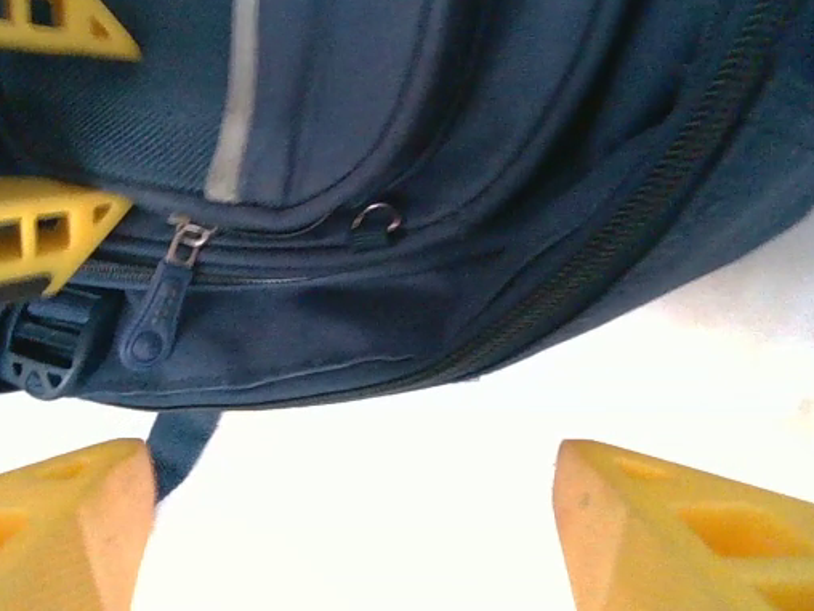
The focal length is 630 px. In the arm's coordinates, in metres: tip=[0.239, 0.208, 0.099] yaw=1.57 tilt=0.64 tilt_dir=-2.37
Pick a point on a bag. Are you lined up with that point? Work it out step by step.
Bag: pixel (478, 34)
Going straight down, the gripper lands at: (504, 358)
Gap right in the picture ≈ 0.008 m (as if seen from straight overhead; perspective puts the point's pixel left of the landing spot)
Gap up in the picture ≈ 0.075 m
Picture right, in the arm's axes = (cos(yaw), sin(yaw)) = (cos(1.57), sin(1.57)) = (0.001, 1.000)
Picture up, in the arm's axes = (-sin(yaw), cos(yaw)) = (-1.000, 0.001)
Move = gap right × picture right + gap up × picture up = 0.008 × (0.001, 1.000) + 0.075 × (-1.000, 0.001) = (-0.075, 0.008) m
New position = tip + move = (0.239, 0.208) + (-0.075, 0.008) = (0.164, 0.216) m
Distance to move = √((-0.075)² + 0.008²) = 0.075 m
Lined up (within 0.02 m)? 0.075 ≥ 0.02, so no
